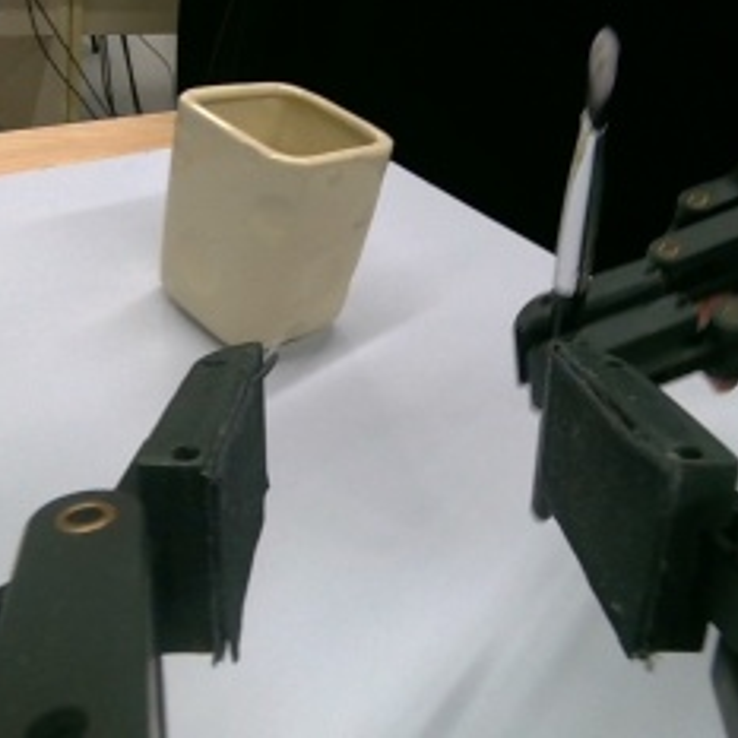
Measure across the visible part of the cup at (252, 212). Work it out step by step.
True size ~ 9.6 cm
Endpoints: (165, 201), (366, 228)
Size in pixels = sqrt((366 - 165)**2 + (228 - 201)**2) = 203 px
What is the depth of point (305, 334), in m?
0.357
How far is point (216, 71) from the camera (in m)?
1.399
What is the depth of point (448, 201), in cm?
56.7
